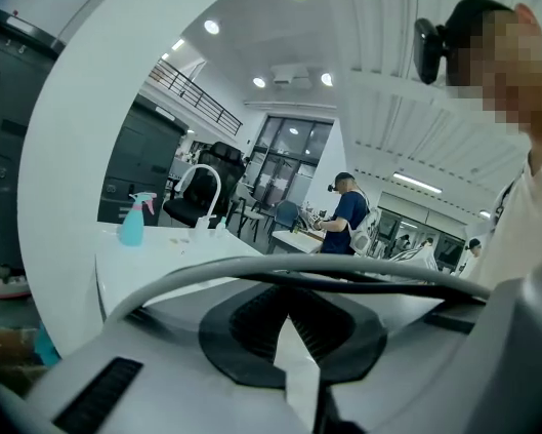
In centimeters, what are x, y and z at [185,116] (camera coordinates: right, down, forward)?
(-322.5, -360.4, 465.9)

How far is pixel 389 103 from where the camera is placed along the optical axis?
1359mm

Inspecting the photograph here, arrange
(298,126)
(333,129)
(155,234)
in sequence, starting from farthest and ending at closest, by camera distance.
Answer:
(298,126) > (333,129) > (155,234)

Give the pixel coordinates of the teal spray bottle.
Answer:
(132, 223)

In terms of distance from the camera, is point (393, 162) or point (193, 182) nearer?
point (193, 182)

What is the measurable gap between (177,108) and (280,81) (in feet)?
12.257

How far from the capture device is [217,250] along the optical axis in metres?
0.716

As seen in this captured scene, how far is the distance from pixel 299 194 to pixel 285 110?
3.817 meters

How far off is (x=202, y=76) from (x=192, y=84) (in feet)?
1.845

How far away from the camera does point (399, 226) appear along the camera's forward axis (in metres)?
3.971

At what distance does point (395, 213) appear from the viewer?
4029mm

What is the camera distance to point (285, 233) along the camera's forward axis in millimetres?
1674

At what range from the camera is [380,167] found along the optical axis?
10.790 ft

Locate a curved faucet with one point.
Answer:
(202,230)

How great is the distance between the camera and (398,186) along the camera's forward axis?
3.836m

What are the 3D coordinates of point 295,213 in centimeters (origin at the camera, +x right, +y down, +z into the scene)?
(47.0, -5.6, 293.4)

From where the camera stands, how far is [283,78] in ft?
13.231

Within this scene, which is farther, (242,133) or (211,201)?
(242,133)

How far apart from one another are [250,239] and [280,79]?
5.298m
